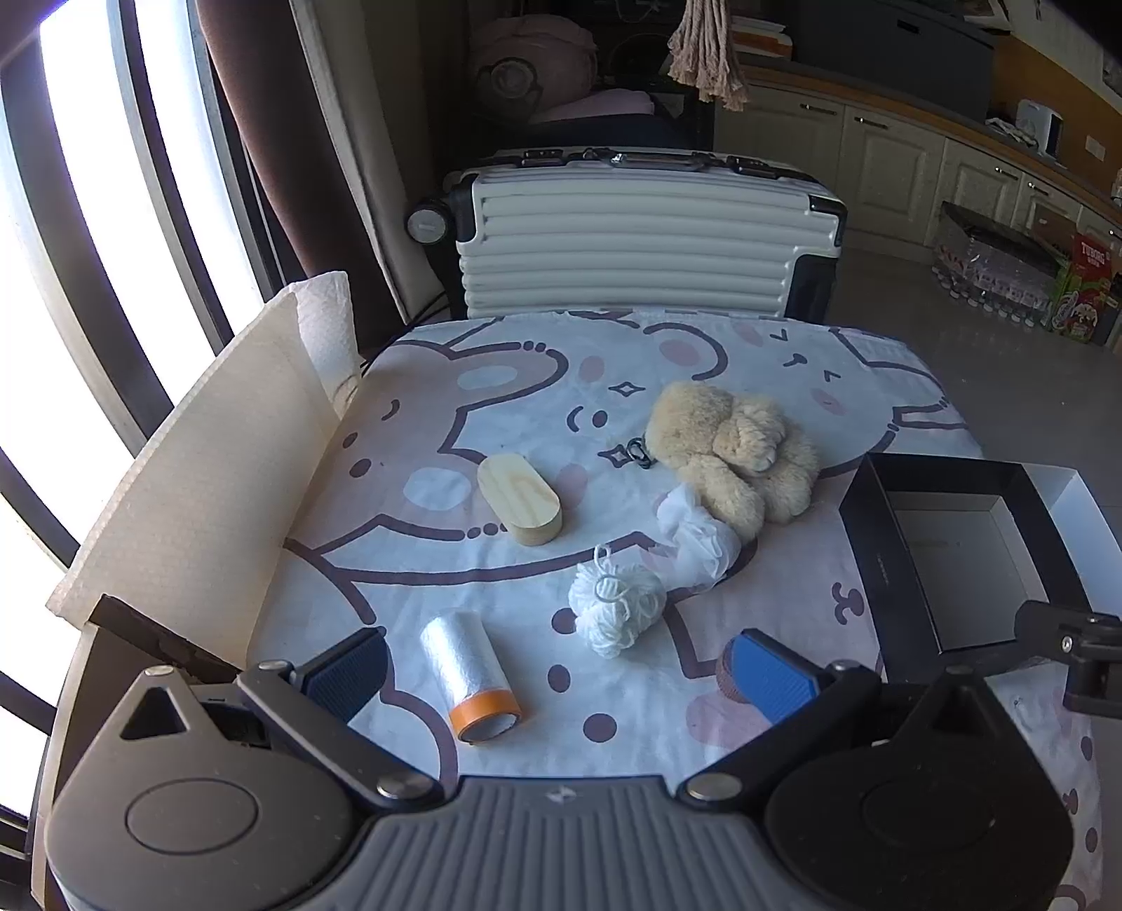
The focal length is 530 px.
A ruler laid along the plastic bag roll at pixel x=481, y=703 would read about 0.09 m.
